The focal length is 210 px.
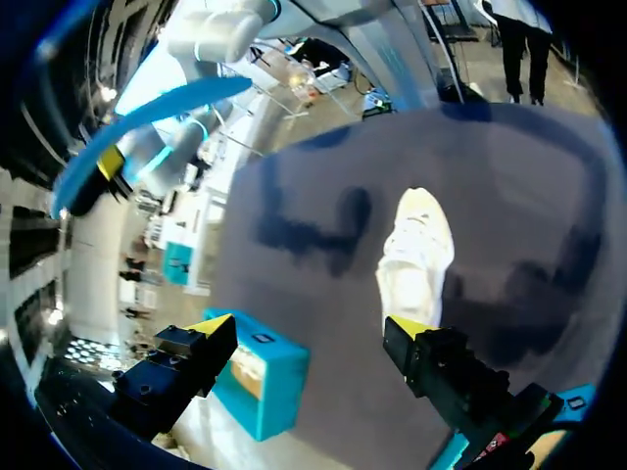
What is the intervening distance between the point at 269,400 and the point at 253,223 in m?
0.604

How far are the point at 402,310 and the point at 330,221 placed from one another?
0.296m

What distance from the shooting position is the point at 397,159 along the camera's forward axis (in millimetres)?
434

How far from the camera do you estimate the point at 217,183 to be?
9.363ft

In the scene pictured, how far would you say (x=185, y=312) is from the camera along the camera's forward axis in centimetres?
333.4

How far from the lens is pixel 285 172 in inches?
27.58

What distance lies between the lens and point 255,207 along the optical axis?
2.574 feet

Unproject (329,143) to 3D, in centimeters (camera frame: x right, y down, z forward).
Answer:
(5.6, -29.7, 59.0)

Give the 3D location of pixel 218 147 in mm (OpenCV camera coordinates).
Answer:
(-1767, -1764, 3390)

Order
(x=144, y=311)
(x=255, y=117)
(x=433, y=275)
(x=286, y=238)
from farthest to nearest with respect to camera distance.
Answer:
1. (x=144, y=311)
2. (x=255, y=117)
3. (x=286, y=238)
4. (x=433, y=275)

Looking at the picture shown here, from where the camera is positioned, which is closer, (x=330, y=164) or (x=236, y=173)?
(x=330, y=164)

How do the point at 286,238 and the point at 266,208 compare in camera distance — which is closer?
the point at 286,238

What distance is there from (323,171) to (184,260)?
124.1cm

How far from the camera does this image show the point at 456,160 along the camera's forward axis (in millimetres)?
338

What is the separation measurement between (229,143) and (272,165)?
9.453 ft

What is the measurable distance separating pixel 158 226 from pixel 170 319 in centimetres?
240.4

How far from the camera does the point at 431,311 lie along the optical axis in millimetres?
257

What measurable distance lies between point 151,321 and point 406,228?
8.766 meters

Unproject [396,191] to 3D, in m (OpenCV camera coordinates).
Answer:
(0.187, -0.107, 0.423)

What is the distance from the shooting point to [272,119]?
2.570 meters

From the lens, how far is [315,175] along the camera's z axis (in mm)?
596

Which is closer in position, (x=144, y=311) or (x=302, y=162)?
(x=302, y=162)

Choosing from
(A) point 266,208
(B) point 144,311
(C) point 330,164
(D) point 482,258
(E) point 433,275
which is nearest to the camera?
(E) point 433,275
